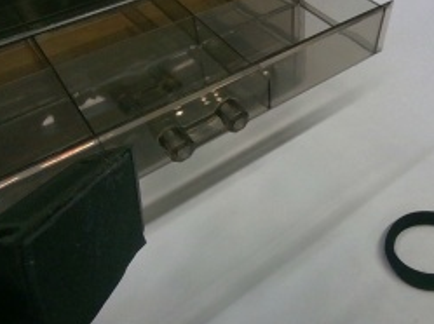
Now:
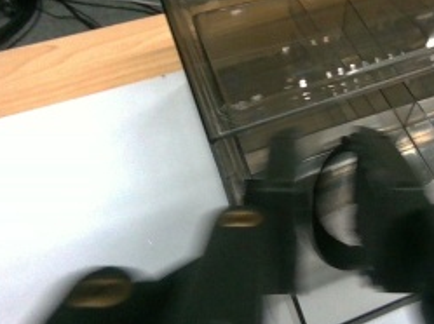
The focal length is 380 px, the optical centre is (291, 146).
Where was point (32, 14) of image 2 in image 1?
out of view
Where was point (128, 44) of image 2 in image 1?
out of view
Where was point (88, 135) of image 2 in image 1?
out of view
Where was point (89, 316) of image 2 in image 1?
on the gripper
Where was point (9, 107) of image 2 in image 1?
out of view
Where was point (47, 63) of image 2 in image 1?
out of view
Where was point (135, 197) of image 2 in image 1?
out of view
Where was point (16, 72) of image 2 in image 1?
out of view
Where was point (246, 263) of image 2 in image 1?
on the gripper
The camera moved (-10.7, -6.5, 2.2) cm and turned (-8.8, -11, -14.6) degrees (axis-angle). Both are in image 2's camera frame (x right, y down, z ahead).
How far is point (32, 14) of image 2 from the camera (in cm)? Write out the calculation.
Match in image 1: out of view, so can't triangulate
Depth ≈ 133.3 cm
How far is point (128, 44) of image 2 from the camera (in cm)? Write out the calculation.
Match in image 1: out of view, so can't triangulate
Depth ≈ 32.6 cm
